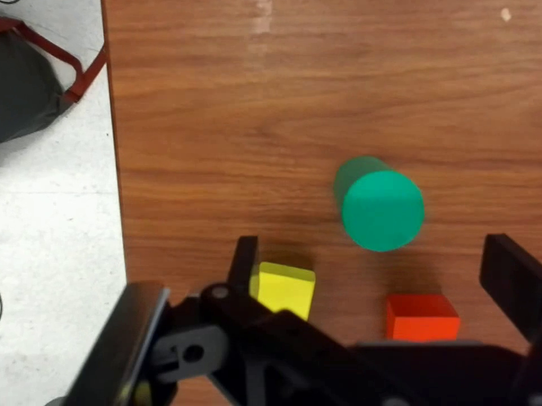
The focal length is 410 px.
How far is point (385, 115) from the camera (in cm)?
20.1
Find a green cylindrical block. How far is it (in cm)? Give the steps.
Location: (379, 198)
Edges: (341, 214), (419, 189)
Span in the image = √((419 - 341)² + (214 - 189)²) = 82 px
Physical span ≈ 3.0 cm
Depth = focal length · physical span / span in the image = 410 · 3.0 / 82 = 15.0 cm
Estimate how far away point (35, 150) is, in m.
1.019
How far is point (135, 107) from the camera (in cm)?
20.7
